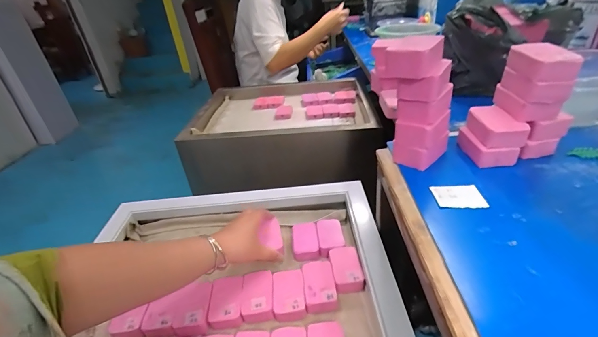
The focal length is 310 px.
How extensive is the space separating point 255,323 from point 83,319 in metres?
0.216

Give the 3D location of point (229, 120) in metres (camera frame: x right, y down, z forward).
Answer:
(-0.217, -0.150, 0.964)

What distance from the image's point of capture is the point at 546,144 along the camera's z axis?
0.382 metres

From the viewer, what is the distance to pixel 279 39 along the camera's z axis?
1050 millimetres

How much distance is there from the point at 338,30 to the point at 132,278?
992 mm

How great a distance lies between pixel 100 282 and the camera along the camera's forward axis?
31.4 centimetres

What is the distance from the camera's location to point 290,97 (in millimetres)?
1053

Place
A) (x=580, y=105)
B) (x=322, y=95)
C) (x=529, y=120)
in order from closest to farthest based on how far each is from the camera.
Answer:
(x=529, y=120), (x=580, y=105), (x=322, y=95)

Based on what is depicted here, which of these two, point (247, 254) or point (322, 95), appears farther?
point (322, 95)

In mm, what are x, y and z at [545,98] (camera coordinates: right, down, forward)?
(279, -79, 351)

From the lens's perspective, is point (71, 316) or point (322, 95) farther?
point (322, 95)

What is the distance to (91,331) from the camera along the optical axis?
1.462ft

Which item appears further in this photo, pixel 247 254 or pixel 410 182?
pixel 247 254

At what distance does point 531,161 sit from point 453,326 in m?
0.268

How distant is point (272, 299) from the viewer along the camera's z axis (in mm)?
447

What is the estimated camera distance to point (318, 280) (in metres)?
0.469

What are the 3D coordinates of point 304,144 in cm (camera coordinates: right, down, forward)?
(1.2, -5.8, 76.1)

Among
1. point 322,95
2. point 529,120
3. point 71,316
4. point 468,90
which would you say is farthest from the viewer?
point 322,95

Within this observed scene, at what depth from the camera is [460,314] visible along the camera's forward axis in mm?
229

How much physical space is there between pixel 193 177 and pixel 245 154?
5.72 inches

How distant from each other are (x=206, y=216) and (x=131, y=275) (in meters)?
0.288

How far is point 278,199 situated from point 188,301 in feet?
0.809

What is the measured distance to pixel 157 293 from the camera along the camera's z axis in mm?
372
